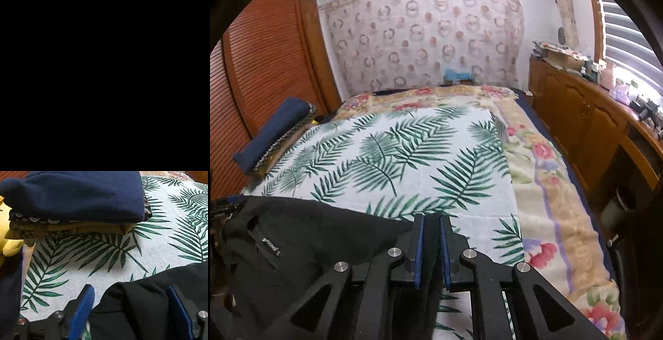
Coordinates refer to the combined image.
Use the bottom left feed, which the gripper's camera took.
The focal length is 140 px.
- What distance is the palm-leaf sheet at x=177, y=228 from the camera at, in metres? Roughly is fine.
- 0.18 m.
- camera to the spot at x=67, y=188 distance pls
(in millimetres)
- 112 mm.
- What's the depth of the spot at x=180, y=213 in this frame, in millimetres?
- 204 mm.
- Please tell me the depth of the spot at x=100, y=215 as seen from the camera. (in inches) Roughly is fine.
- 5 in.
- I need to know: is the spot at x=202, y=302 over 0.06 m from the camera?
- Yes.
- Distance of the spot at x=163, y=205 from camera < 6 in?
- No.
